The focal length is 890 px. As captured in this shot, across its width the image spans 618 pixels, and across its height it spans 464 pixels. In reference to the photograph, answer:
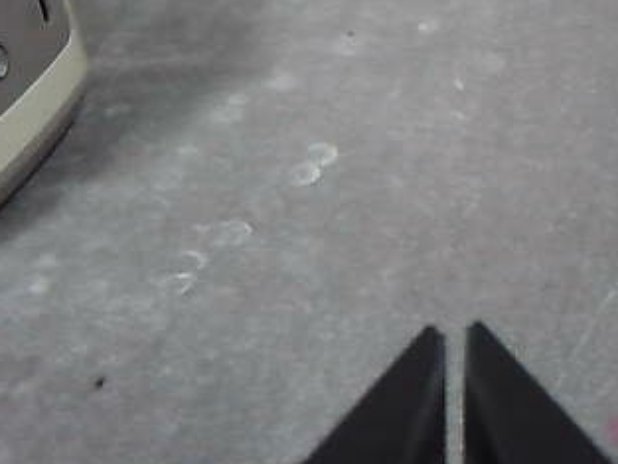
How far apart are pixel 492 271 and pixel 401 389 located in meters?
0.21

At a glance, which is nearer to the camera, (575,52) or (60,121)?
(60,121)

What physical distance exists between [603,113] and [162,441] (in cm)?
22.8

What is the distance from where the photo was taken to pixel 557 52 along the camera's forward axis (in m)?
0.42

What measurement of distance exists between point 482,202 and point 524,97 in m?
0.08

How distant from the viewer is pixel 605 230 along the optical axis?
12.50 inches

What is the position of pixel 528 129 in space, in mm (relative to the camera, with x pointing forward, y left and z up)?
(375, -94, 44)

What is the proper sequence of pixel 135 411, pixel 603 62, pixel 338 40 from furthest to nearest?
pixel 338 40
pixel 603 62
pixel 135 411

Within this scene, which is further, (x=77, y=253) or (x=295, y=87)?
(x=295, y=87)

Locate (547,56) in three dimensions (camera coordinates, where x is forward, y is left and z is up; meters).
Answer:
(0.423, -0.117, 0.086)

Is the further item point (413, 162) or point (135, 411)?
point (413, 162)

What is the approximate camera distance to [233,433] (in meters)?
0.27

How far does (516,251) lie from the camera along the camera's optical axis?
1.035 feet

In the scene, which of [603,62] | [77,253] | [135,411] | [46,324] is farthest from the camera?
[603,62]

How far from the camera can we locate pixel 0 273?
0.34 m

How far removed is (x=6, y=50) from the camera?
1.123ft

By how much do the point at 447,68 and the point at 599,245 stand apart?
0.15 metres

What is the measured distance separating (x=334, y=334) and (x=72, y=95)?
0.17 meters

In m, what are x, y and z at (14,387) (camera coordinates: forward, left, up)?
(0.297, 0.088, -0.046)

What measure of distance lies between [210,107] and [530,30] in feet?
0.55

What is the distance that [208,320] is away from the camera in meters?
0.31

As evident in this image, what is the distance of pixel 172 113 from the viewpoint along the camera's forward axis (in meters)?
0.42

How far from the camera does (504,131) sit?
375 millimetres
